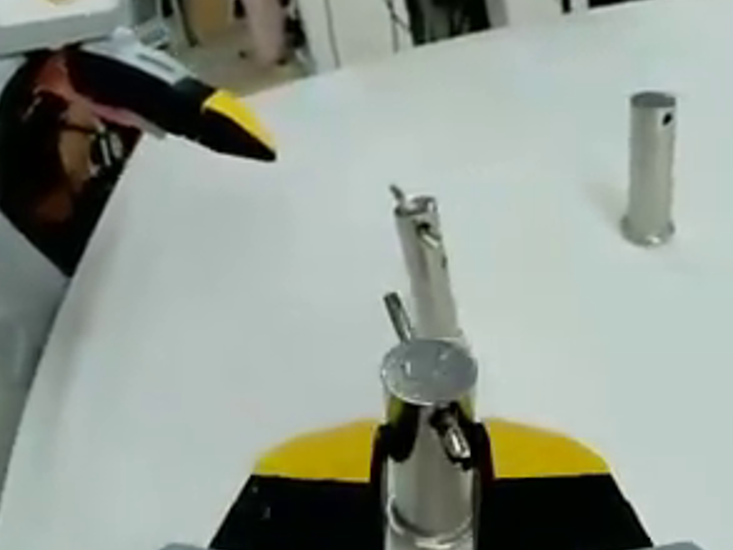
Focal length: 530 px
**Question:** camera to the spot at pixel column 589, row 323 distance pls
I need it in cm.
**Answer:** Depth: 18.8 cm.

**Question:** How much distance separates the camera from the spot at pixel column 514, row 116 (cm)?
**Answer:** Looks like 34.6 cm.

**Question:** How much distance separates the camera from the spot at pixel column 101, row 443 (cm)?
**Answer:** I'd say 19.3 cm.

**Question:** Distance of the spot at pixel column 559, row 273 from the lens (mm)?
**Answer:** It's 212 mm away.

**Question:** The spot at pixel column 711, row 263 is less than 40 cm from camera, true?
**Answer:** yep

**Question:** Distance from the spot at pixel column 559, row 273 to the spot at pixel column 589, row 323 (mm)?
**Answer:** It comes to 32 mm.

